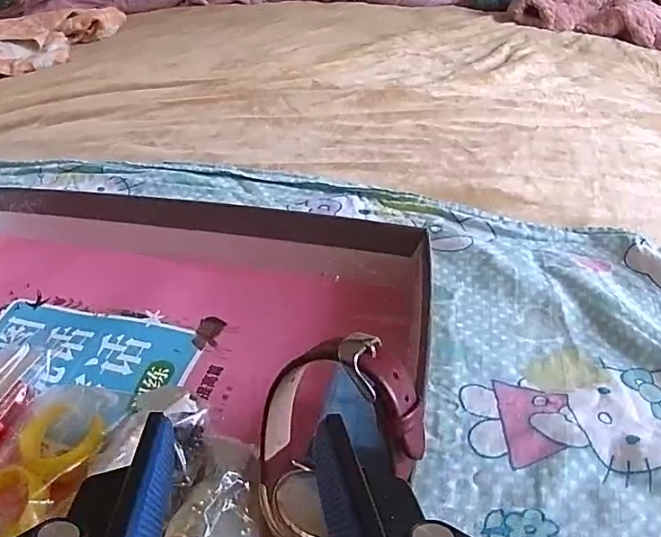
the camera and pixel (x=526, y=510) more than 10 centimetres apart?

yes

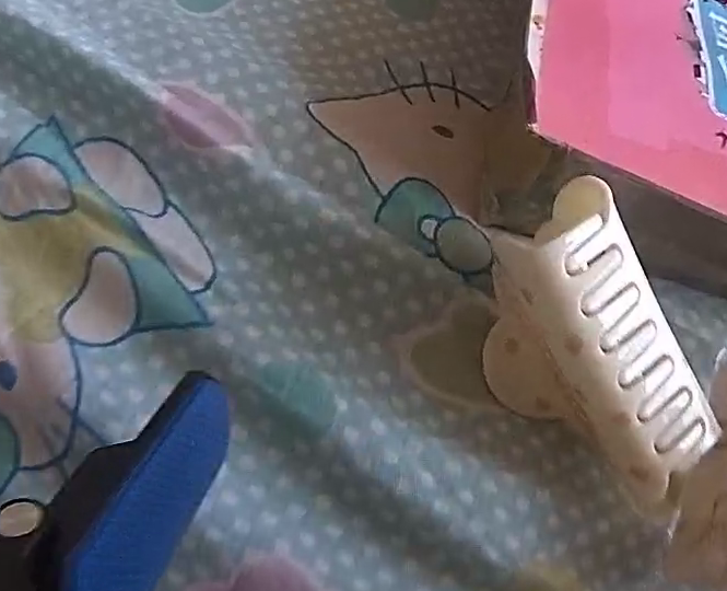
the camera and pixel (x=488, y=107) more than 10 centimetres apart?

yes

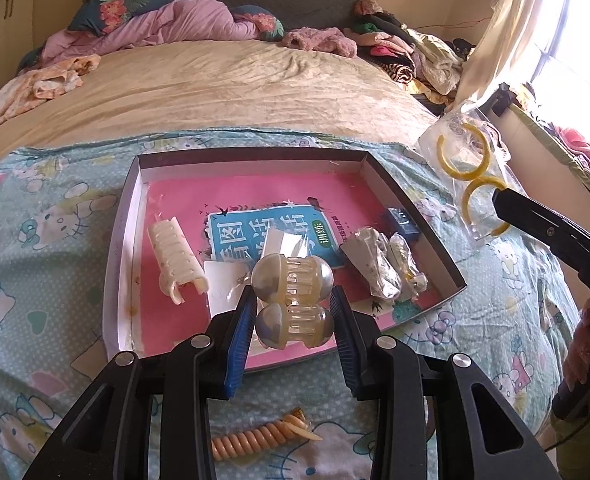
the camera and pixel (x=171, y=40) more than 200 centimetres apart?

no

